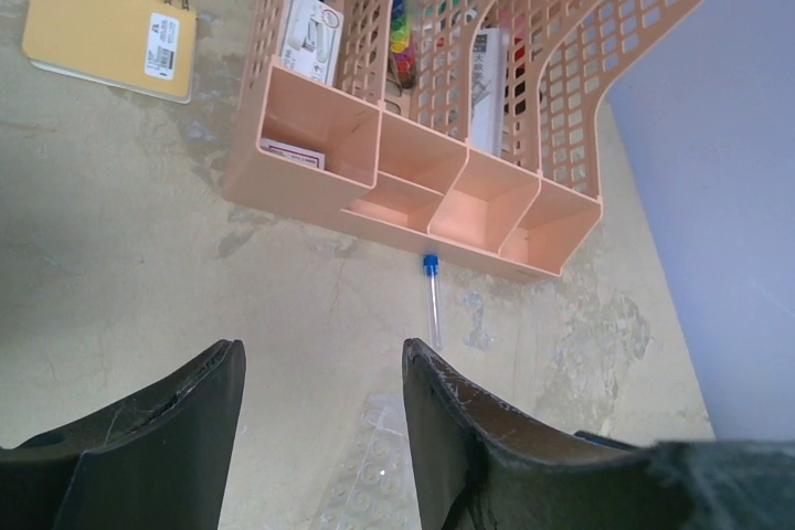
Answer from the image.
If a strip of tape covers one side edge of the picture far enough to hide the test tube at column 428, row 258 but not the orange notepad, which edge is it on: right or left?
right

Counting pixel columns from the left edge, does the orange notepad come before the middle column?
yes

